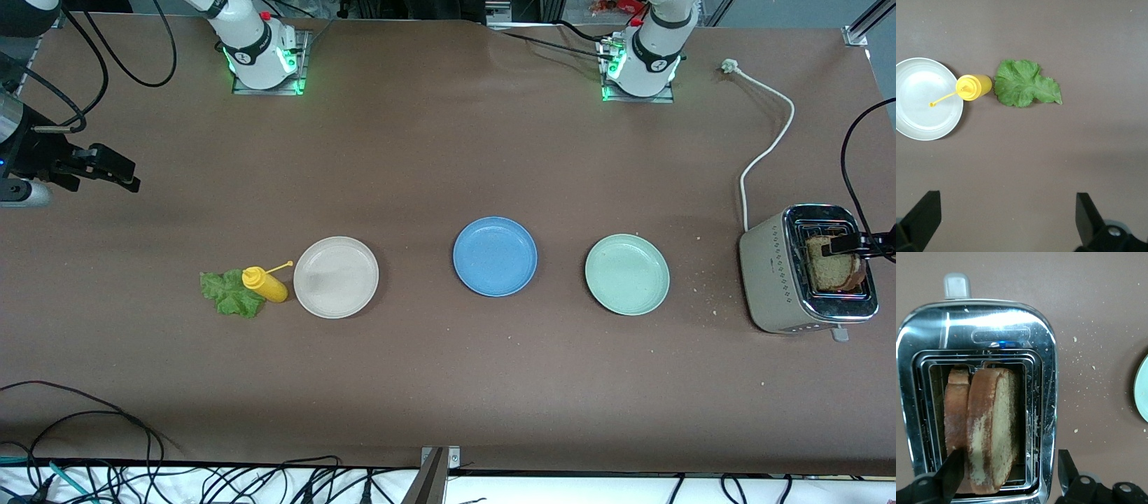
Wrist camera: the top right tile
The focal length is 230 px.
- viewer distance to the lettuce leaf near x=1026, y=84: 54.7 cm
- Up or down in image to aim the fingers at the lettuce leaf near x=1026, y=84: Up
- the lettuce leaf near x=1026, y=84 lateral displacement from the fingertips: Right by 1.6 cm
